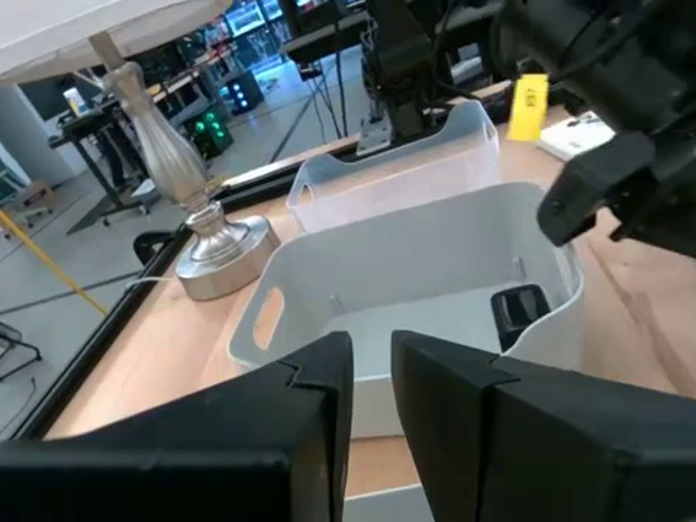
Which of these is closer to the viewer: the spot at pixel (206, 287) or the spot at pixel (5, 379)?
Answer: the spot at pixel (206, 287)
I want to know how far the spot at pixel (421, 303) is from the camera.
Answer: roughly 36.8 cm
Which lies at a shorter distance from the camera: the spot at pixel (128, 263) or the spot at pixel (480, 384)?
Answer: the spot at pixel (480, 384)
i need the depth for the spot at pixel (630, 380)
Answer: roughly 25.6 cm
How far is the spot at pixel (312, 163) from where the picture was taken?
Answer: roughly 51.1 cm
